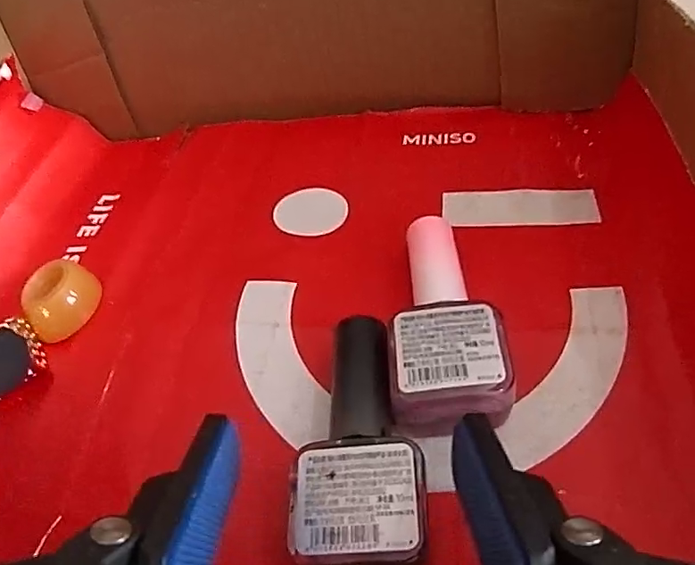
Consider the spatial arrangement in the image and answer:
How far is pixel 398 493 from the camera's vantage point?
12.3 centimetres

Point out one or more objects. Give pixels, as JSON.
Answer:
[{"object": "ring", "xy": [63, 301]}]

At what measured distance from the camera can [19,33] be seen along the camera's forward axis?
264mm

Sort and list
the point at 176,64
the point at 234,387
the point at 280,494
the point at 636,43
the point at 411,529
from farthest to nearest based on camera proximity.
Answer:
the point at 176,64, the point at 636,43, the point at 234,387, the point at 280,494, the point at 411,529

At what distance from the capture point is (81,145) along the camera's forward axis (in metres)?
0.298

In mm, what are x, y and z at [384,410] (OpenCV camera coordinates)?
(10, 34, 145)

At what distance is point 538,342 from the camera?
17.1cm

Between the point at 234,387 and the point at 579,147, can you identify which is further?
the point at 579,147

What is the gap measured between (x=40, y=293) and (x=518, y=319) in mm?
188

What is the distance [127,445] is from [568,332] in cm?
15.1

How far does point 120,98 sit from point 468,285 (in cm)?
23.1

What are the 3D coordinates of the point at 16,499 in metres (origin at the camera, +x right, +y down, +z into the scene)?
(-0.115, 0.075, 0.154)

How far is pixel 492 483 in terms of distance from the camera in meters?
0.085

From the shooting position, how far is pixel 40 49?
27.1cm

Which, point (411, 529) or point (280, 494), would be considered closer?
point (411, 529)

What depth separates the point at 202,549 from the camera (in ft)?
0.265

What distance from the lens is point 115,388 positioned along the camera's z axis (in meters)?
0.182

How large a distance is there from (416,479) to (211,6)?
23.7 cm
